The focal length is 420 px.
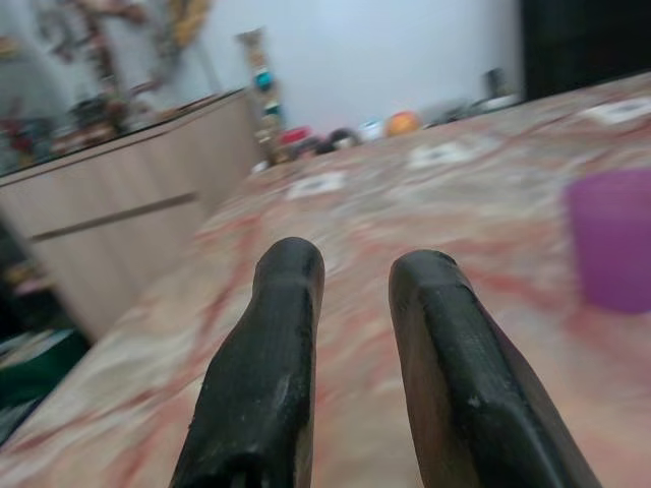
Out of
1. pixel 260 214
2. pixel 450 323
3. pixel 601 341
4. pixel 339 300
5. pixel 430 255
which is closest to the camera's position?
pixel 450 323

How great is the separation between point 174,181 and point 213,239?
0.401m

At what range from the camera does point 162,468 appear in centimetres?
28.9

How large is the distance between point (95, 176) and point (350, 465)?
1.014m

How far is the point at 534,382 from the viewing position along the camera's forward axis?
6.6 cm

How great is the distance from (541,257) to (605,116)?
42.8 centimetres

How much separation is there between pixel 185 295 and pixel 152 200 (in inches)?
23.57

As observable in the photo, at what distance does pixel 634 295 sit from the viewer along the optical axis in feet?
0.927

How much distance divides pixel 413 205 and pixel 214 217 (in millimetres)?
386

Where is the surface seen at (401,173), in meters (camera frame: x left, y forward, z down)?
(-0.119, 0.687, -0.116)

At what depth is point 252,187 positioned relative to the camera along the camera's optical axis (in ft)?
2.803

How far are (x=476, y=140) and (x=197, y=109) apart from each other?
719 mm

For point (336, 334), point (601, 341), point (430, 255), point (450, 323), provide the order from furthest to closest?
point (336, 334) > point (601, 341) > point (430, 255) > point (450, 323)

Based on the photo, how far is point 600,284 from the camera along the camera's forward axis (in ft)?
0.937

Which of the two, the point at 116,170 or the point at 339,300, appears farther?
the point at 116,170

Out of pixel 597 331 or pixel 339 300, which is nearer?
pixel 597 331

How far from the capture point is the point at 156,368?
397 millimetres

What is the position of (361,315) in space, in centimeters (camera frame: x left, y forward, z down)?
(-3.0, 38.2, 6.6)

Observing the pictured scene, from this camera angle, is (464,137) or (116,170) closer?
(464,137)

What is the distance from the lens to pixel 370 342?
0.347 meters

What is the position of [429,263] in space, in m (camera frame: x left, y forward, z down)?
(-0.022, 0.093, 0.004)

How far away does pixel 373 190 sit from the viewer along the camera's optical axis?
2.136 ft

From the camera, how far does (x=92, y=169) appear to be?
3.319ft
